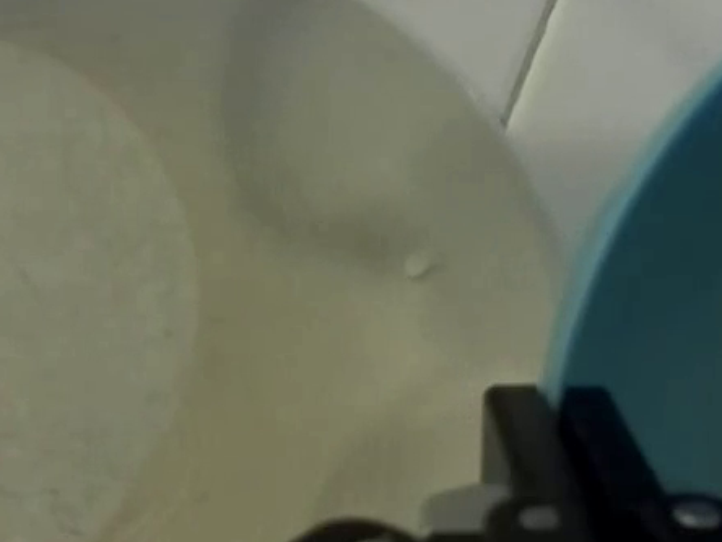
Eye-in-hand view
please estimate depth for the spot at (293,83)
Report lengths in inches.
9.1 inches
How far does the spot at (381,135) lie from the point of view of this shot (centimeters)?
23.6 centimeters
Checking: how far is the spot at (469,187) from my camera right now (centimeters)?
23.9 centimeters
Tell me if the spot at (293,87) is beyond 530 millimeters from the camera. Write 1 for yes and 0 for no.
0
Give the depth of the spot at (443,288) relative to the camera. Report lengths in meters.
0.250 meters
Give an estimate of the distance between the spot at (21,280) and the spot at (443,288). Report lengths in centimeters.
8.6 centimeters
